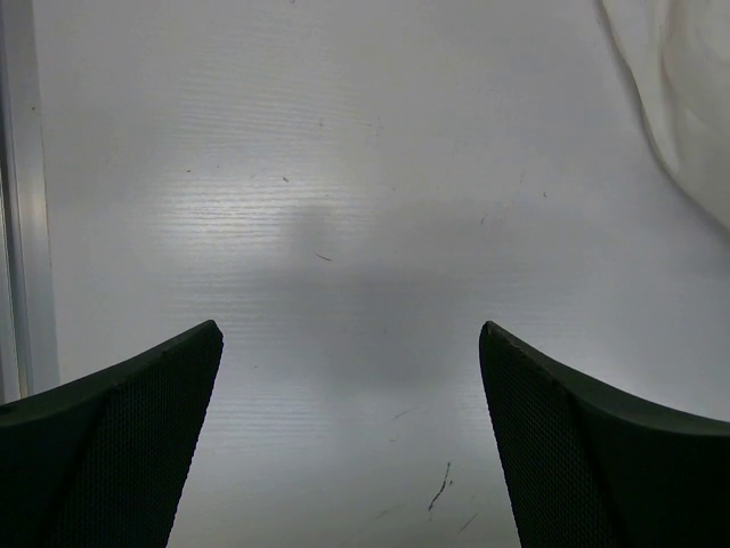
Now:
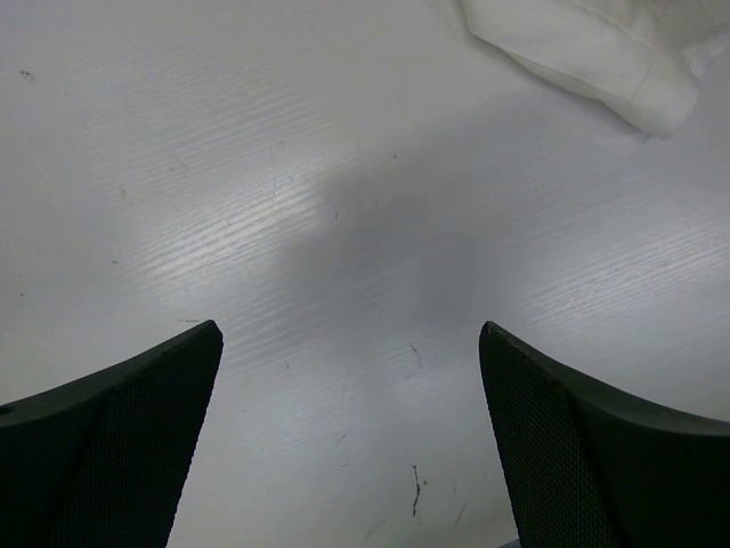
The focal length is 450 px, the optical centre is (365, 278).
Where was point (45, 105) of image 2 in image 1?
[290, 25]
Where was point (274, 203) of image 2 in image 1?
[437, 189]
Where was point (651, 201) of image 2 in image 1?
[713, 313]
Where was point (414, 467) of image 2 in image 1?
[448, 464]
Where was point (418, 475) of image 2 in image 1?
[448, 473]
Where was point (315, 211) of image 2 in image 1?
[466, 210]
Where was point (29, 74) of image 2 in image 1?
out of view
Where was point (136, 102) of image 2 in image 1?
[366, 57]
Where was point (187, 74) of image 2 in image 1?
[416, 56]
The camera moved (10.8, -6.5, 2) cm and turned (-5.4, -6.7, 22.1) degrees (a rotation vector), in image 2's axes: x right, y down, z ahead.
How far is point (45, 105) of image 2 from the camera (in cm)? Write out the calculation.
In image 1: (290, 25)
Lens distortion: small
Without the rotation = (290, 25) rotated by (5.4, 6.7, -22.1) degrees = (239, 14)
Shift in x = 239 − 45 = 194 px
Pixels from centre = 239 − 365 = -126 px
Depth = (focal length × move right − pixels from centre × move ahead) ÷ shift = (450 × 10.8 − (-126) × 2) ÷ 194 = (4860 − (-252)) ÷ 194 = 5112 ÷ 194 = 26.4 cm
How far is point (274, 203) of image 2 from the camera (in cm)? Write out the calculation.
In image 1: (437, 189)
Lens distortion: small
Without the rotation = (437, 189) rotated by (5.4, 6.7, -22.1) degrees = (444, 110)
Shift in x = 444 − 274 = 170 px
Pixels from centre = 444 − 365 = 79 px
Depth = (focal length × move right − pixels from centre × move ahead) ÷ shift = (450 × 10.8 − 79 × 2) ÷ 170 = (4860 − 158) ÷ 170 = 4702 ÷ 170 = 27.7 cm
